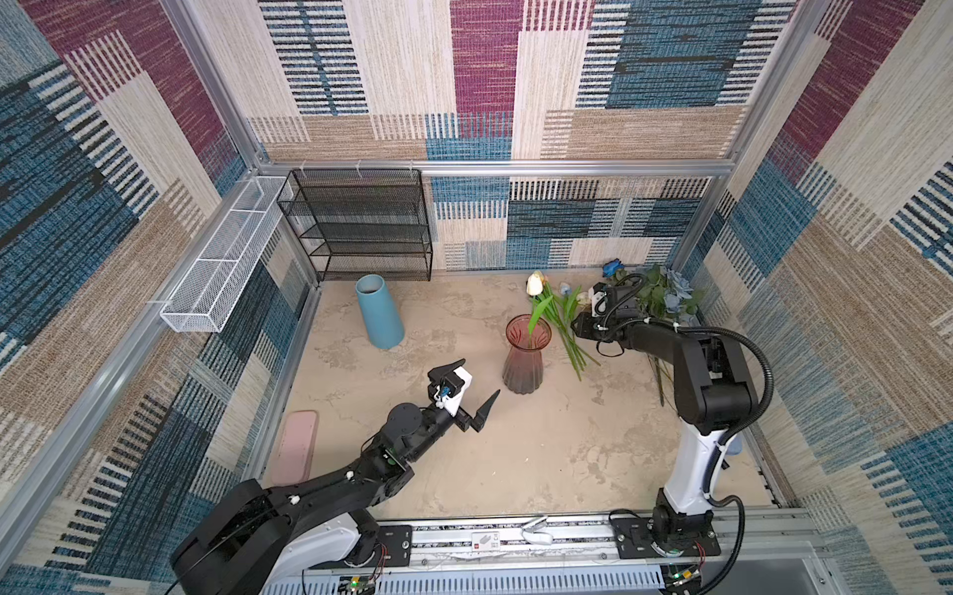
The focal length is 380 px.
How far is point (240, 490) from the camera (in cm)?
45.1
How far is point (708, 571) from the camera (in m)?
0.724
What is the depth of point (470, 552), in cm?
74.0
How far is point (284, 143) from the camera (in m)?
0.923
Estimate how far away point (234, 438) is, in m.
0.852
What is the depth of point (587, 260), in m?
1.276
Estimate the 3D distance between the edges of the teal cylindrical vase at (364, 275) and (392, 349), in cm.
23.8
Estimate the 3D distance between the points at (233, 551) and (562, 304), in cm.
90.9
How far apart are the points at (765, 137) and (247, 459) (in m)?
1.445
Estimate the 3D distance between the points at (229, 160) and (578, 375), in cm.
99.6
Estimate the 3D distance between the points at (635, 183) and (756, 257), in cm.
35.7
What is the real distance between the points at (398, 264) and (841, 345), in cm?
110.9
